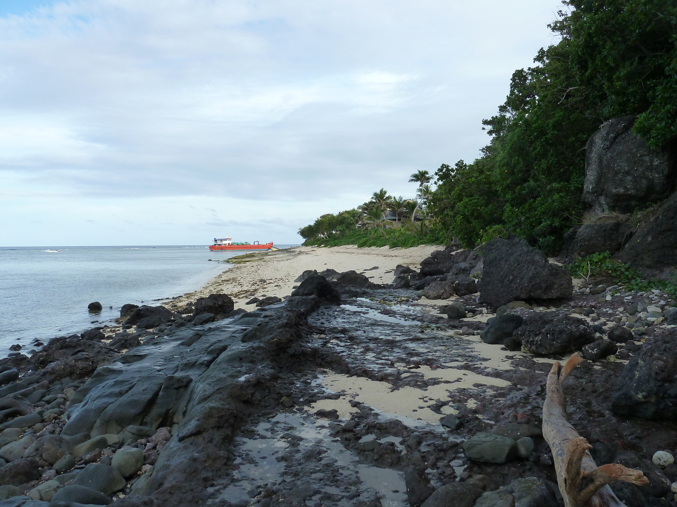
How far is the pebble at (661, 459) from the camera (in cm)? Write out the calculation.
Endpoints: (652, 458), (674, 458)
True size: about 15.5 cm
Apparent size = 674 - 652 = 22 px
Focal length: about 410 px
Depth = focal length * true size / apparent size = 410 * 15.5 / 22 = 288.9 cm
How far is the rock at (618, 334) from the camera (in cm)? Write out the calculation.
Endpoints: (607, 335), (633, 335)
True size: about 34.5 cm
Apparent size = 633 - 607 = 26 px
Depth = focal length * true size / apparent size = 410 * 34.5 / 26 = 544.0 cm
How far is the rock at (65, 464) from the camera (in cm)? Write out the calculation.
Endpoints: (53, 469), (73, 455)
True size: about 21.9 cm
Apparent size = sqrt((73 - 53)^2 + (469 - 455)^2) = 24 px
Depth = focal length * true size / apparent size = 410 * 21.9 / 24 = 374.1 cm
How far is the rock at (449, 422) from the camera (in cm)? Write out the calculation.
Endpoints: (440, 418), (461, 426)
True size: about 20.3 cm
Apparent size = sqrt((461 - 440)^2 + (426 - 418)^2) = 22 px
Depth = focal length * true size / apparent size = 410 * 20.3 / 22 = 378.3 cm
